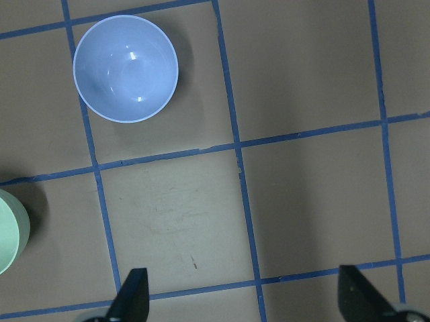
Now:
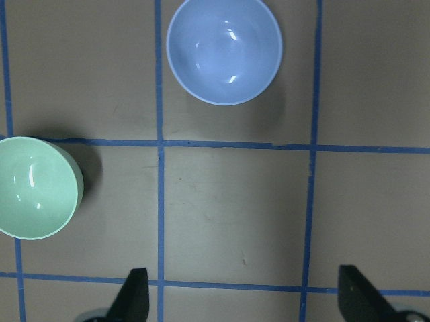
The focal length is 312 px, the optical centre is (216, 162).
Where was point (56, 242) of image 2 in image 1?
[17, 279]
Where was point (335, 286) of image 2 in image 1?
[287, 274]
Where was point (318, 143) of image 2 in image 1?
[241, 140]
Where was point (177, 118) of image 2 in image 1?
[106, 142]
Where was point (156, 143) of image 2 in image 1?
[92, 169]
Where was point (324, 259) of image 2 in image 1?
[272, 250]
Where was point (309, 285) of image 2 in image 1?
[261, 277]
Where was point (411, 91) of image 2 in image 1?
[316, 76]
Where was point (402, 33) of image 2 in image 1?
[295, 26]
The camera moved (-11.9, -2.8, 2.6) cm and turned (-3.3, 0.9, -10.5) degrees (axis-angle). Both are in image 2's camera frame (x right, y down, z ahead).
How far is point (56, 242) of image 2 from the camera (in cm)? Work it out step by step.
Match in image 1: (17, 279)
Lens distortion: small
Corrected for the turn = (17, 279) rotated by (3.3, -0.9, 10.5) degrees = (-3, 222)
Disparity in x = -3 - 56 = -59 px
Pixels from centre = -3 - 216 = -219 px
Depth = (focal length * move right - pixels from centre * move ahead) / disparity = (312 * (-11.9) - (-219) * 2.6) / (-59) = (-3712.8 - (-569.4)) / (-59) = -3143.4 / (-59) = 53.3 cm
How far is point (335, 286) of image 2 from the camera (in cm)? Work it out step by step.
Match in image 1: (287, 274)
Lens distortion: small
Corrected for the turn = (287, 274) rotated by (3.3, -0.9, 10.5) degrees = (261, 264)
Disparity in x = 261 - 335 = -74 px
Pixels from centre = 261 - 216 = 45 px
Depth = (focal length * move right - pixels from centre * move ahead) / disparity = (312 * (-11.9) - 45 * 2.6) / (-74) = (-3712.8 - 117) / (-74) = -3829.8 / (-74) = 51.8 cm
